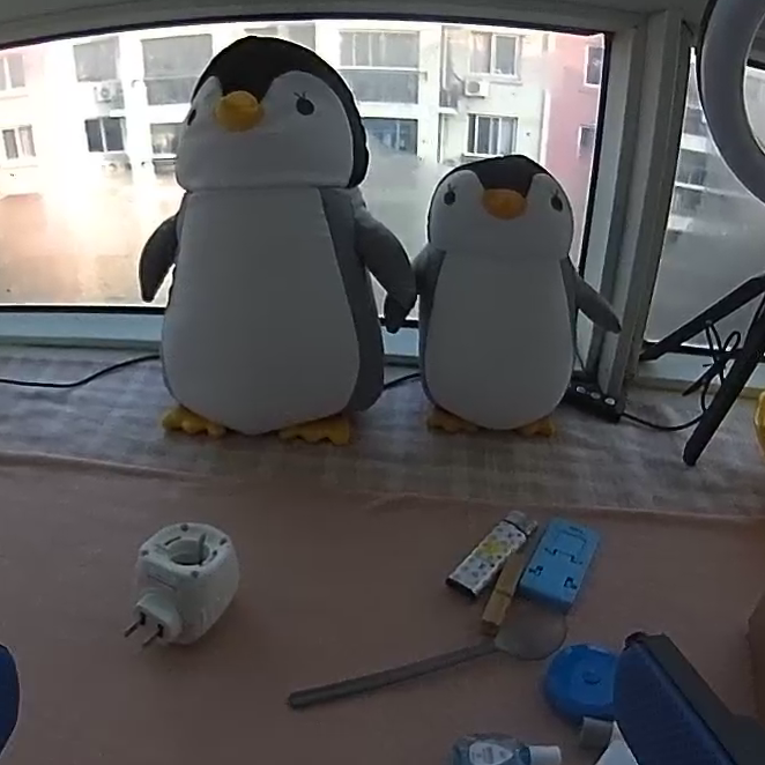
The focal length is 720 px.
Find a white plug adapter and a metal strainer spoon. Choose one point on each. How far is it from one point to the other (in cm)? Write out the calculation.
White plug adapter: pixel (186, 578), depth ≈ 38.0 cm
Metal strainer spoon: pixel (424, 666), depth ≈ 38.4 cm
Difference across the image ≈ 14.1 cm
Depth difference = 38.4 - 38.0 = 0.4 cm
Straight-line distance = √(difference across the image² + depth difference²) = √(14.1² + 0.4²) = 14.1 cm
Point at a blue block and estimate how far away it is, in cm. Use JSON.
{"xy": [558, 562], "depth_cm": 43.8}
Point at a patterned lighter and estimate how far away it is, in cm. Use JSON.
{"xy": [487, 556], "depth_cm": 44.1}
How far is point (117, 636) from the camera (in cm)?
40.8
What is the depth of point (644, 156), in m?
0.476
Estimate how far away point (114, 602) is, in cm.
42.9
